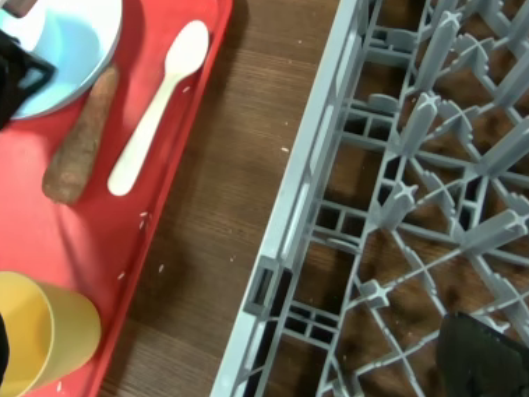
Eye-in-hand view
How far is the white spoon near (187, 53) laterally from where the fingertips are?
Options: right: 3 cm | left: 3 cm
left: 3 cm

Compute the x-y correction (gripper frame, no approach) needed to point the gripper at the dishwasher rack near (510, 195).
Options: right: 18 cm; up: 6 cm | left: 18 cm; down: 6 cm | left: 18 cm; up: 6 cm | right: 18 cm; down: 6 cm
right: 18 cm; down: 6 cm

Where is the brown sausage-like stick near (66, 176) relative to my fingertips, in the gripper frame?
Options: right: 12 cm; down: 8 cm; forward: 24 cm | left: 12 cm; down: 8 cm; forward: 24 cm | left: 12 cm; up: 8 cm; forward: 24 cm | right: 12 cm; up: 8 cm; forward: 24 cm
left: 12 cm; down: 8 cm; forward: 24 cm

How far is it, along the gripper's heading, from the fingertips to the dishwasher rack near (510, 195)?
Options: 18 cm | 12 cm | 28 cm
18 cm

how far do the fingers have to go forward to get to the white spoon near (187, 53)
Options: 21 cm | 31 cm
31 cm

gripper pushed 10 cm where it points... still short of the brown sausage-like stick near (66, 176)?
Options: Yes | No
Yes

